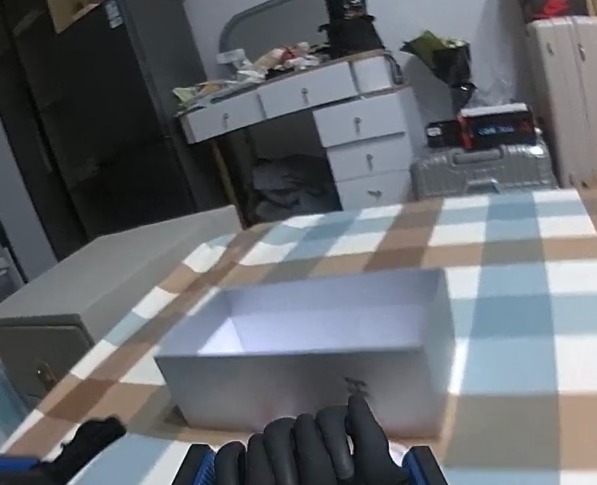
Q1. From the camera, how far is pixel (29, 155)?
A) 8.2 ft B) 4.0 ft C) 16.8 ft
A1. A)

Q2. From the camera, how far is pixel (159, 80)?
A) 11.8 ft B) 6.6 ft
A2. B)

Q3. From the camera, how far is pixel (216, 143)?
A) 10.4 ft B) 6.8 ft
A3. B)

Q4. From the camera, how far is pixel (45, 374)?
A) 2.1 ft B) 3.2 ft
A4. A)

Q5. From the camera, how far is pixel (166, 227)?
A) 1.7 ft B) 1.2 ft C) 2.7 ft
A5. C)

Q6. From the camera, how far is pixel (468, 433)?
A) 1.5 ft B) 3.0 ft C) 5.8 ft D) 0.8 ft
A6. D)

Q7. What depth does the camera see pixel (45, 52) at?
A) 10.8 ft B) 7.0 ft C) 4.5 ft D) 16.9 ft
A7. B)

